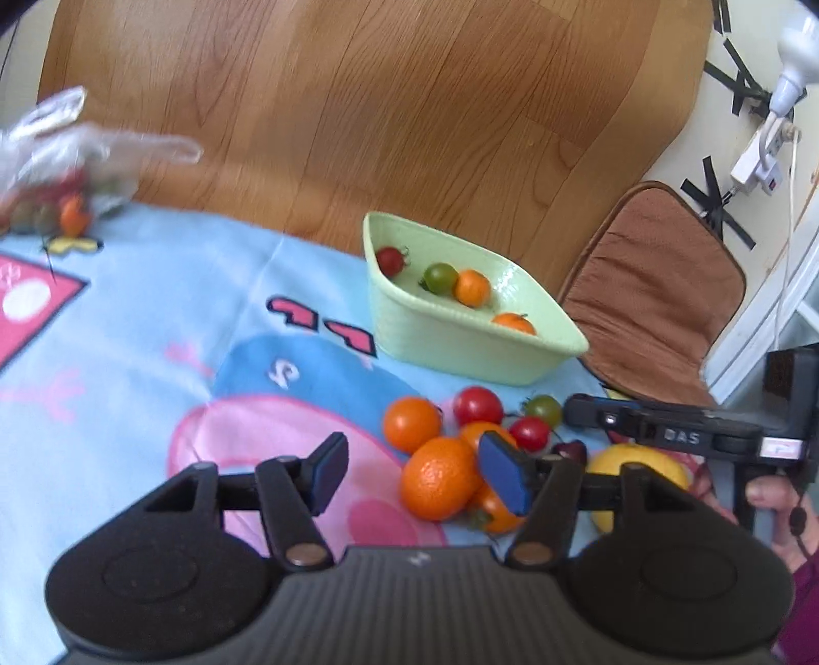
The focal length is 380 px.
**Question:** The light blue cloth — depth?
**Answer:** 0.148 meters.

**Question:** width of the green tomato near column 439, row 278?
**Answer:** 0.029 meters.

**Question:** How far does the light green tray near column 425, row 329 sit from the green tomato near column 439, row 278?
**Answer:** 0.126 meters.

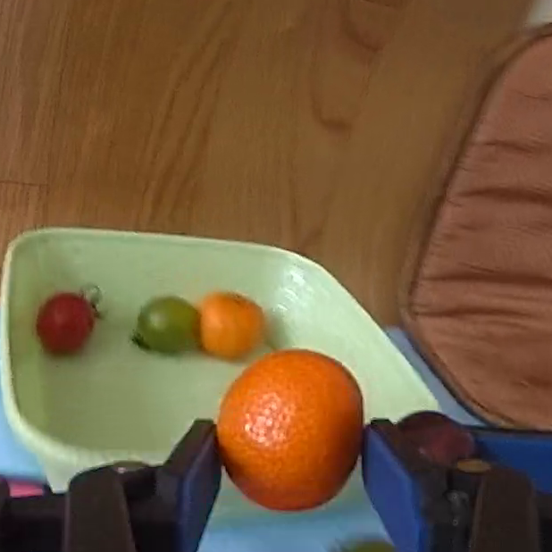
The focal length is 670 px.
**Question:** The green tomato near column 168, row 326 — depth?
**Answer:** 0.329 meters.

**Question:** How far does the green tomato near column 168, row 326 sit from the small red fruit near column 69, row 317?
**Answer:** 0.051 meters.

